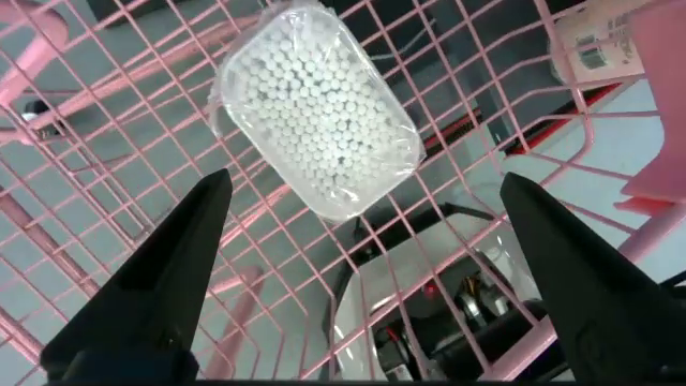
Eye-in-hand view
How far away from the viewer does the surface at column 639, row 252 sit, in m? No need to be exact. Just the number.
0.15
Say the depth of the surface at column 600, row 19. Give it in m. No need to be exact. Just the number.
0.27
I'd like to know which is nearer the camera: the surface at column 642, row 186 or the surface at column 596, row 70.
surface at column 642, row 186
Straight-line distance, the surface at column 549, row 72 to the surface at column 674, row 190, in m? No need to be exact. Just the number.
0.23
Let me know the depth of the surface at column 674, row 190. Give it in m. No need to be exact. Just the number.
0.15
